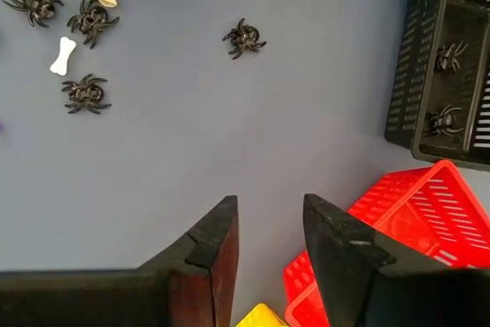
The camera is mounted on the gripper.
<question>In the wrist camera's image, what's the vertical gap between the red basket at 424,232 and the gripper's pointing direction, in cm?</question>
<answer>9.5 centimeters down</answer>
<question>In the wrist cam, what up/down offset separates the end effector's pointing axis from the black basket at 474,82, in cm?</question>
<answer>3.2 centimeters up</answer>
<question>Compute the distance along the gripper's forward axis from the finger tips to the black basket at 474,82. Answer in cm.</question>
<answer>approximately 17.3 centimeters</answer>
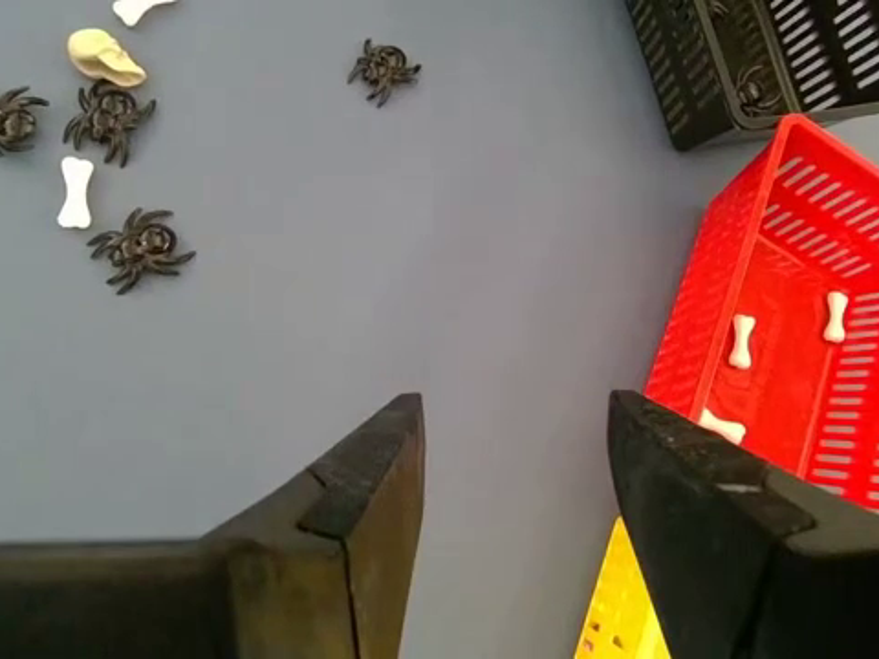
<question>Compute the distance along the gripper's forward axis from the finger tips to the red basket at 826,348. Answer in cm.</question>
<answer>approximately 16.9 centimeters</answer>
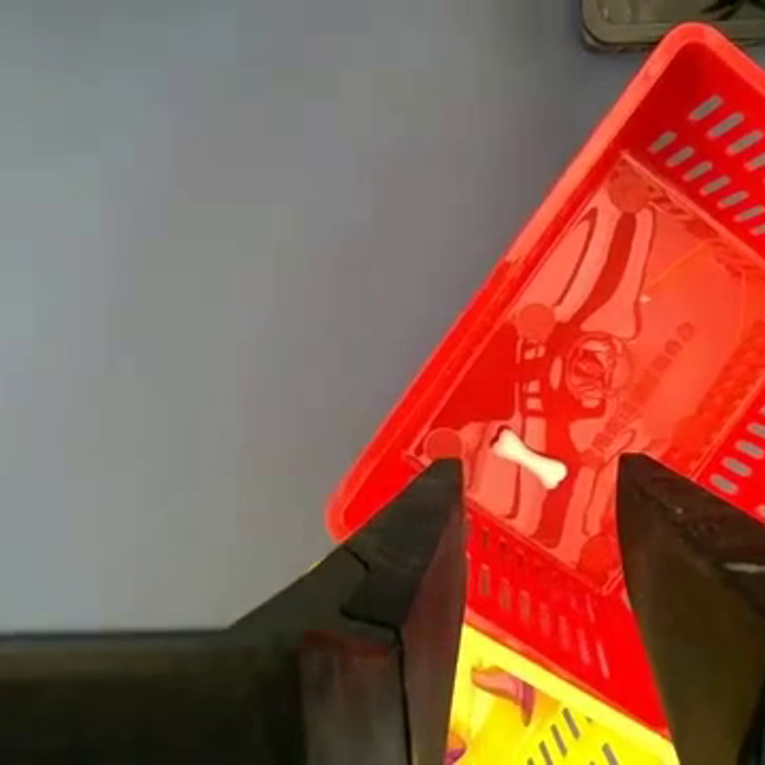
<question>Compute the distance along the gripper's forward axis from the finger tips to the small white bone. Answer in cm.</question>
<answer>approximately 10.3 centimeters</answer>
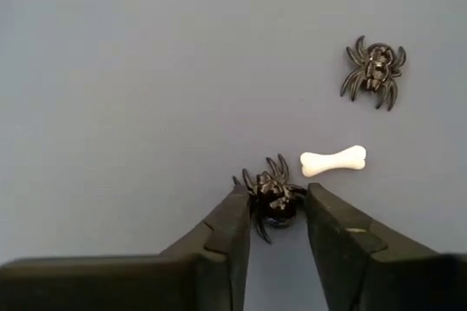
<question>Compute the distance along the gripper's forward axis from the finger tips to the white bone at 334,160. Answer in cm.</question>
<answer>approximately 0.7 centimeters</answer>
